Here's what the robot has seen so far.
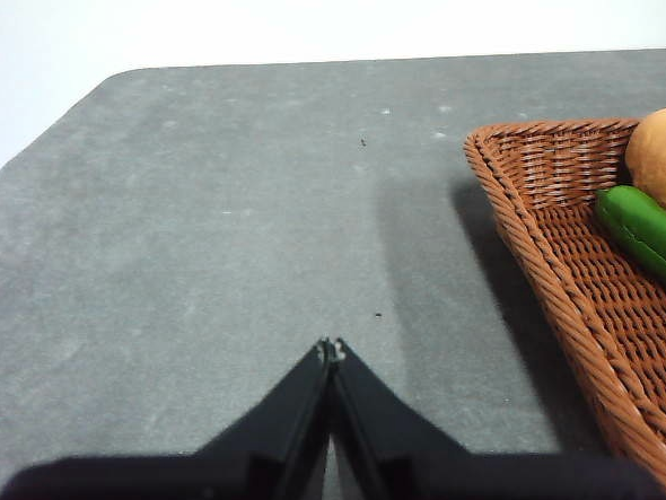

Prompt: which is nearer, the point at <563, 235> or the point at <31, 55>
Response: point at <563, 235>

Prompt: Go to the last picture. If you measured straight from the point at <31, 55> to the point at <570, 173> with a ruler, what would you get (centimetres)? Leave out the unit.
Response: 70.7

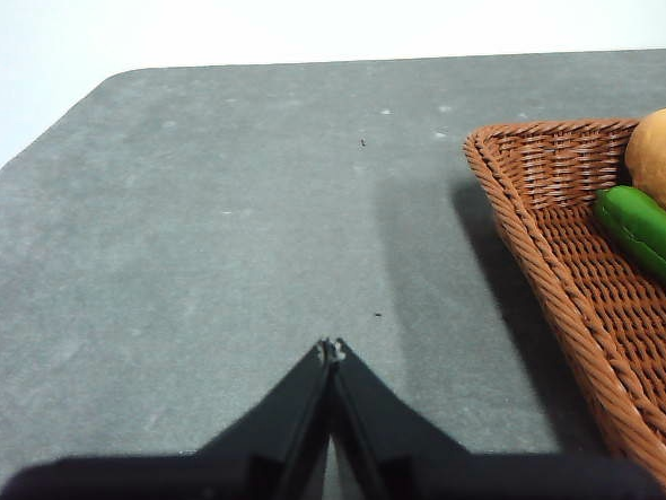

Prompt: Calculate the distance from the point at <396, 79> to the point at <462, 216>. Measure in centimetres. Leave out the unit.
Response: 32.9

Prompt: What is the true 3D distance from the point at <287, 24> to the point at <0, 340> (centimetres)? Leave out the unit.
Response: 55.2

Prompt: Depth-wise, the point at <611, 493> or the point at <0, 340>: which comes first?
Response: point at <611, 493>

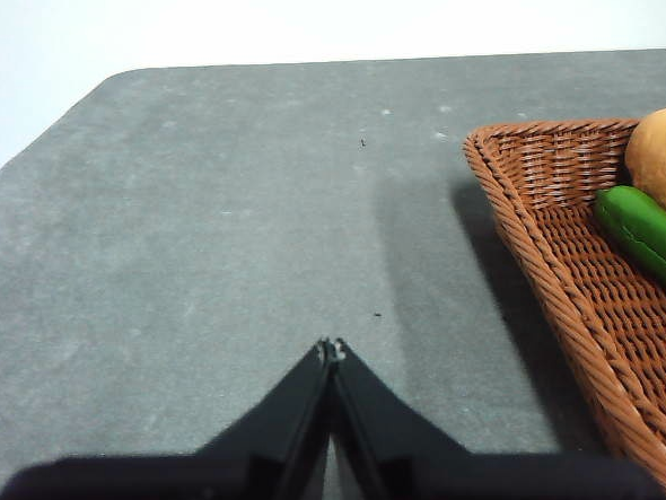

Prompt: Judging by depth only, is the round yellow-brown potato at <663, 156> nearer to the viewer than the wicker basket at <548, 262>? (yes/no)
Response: No

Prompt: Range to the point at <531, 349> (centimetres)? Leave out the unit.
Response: 27.9

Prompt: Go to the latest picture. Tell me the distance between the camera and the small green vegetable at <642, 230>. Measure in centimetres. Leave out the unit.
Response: 29.9

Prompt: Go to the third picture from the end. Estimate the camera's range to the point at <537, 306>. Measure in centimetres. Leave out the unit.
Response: 30.4

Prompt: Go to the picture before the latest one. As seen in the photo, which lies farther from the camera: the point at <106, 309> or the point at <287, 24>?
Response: point at <287, 24>

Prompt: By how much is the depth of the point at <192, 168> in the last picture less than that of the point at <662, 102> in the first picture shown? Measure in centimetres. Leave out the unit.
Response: 9.4

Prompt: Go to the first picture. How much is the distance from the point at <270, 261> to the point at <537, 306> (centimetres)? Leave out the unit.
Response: 17.2

